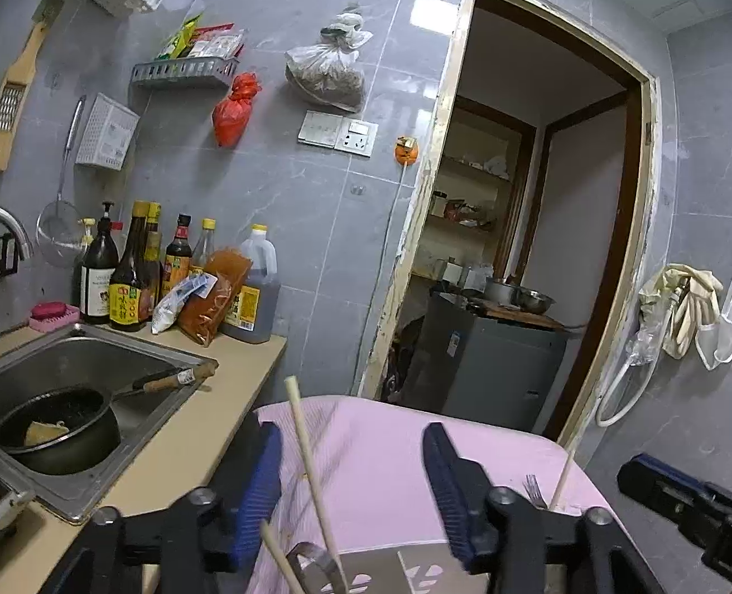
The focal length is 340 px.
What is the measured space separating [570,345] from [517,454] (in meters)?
0.971

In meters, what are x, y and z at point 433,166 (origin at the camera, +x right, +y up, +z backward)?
(0.164, 0.323, -0.786)

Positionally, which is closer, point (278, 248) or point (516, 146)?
point (278, 248)

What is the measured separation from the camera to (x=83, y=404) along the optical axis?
0.392 metres

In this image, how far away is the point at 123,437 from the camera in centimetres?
40.0

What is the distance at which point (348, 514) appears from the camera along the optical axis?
0.317 meters

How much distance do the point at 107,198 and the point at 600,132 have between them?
77.66 inches

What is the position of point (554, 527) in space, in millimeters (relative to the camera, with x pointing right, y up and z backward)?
(50, -57, -63)

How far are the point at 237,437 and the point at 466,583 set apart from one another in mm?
435

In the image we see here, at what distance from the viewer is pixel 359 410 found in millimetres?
483

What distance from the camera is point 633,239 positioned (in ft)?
2.767

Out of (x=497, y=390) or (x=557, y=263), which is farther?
(x=557, y=263)

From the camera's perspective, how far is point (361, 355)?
0.844 m

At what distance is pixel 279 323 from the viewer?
817 millimetres

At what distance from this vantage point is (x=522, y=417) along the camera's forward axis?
1.322m

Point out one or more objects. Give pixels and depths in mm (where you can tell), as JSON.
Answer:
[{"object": "black pan", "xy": [62, 434]}, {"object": "wooden chopstick", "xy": [321, 507]}, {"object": "doorway", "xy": [536, 234], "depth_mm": 1831}, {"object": "sink", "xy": [78, 368], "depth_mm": 487}, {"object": "white slotted utensil holder", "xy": [391, 579], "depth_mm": 153}]

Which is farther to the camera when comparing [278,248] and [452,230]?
[452,230]

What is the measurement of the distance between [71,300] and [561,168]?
2.205m
